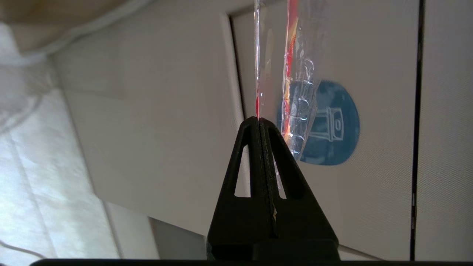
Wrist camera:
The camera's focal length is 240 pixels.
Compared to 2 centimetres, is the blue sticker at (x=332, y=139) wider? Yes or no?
yes
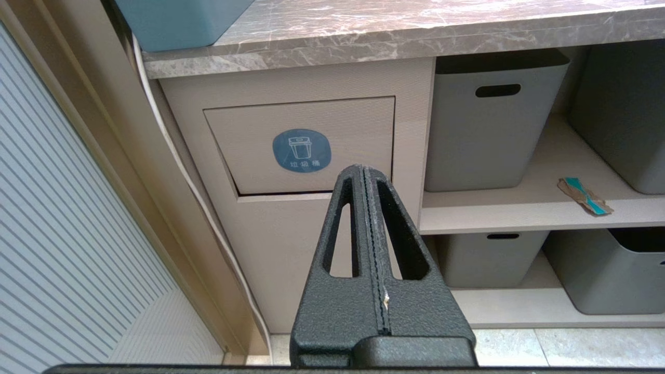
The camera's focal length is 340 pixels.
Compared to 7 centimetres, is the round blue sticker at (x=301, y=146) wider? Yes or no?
yes
